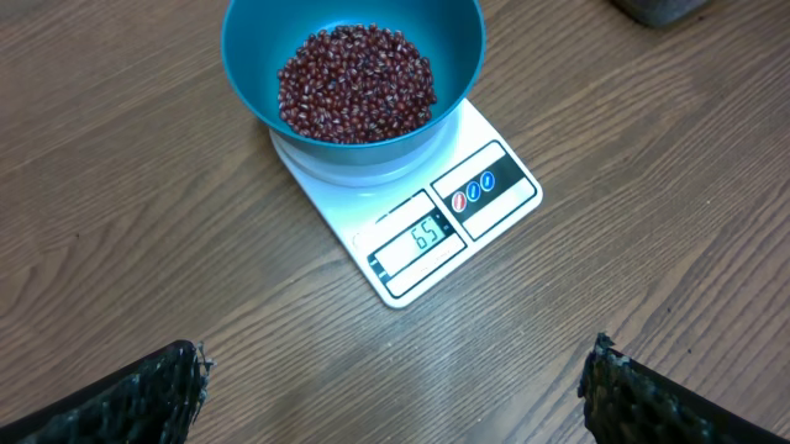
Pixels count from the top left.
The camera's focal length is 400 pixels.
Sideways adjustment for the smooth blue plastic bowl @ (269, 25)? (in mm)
left by 92
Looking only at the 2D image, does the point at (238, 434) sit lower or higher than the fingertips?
lower
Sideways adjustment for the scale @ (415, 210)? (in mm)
right by 14
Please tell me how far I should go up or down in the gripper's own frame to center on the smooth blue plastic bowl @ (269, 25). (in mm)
up by 74
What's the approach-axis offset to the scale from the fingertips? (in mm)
206
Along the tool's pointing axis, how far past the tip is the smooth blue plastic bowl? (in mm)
252
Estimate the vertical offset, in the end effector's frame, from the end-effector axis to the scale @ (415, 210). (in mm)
down by 52
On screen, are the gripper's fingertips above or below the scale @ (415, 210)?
below
